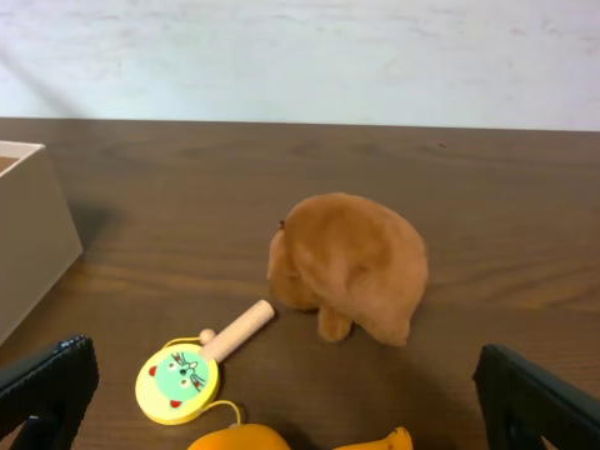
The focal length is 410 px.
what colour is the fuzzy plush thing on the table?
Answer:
orangey brown
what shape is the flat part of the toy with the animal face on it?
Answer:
round, like a disc
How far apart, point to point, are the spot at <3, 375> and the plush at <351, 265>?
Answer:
195 millimetres
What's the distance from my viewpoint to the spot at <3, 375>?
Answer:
72 millimetres
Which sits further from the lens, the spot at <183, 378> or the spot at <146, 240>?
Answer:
the spot at <146, 240>
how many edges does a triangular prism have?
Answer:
nine
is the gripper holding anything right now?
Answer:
no, its fingers are open and it isn't holding anything.
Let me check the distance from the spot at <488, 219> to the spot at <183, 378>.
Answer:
317 millimetres
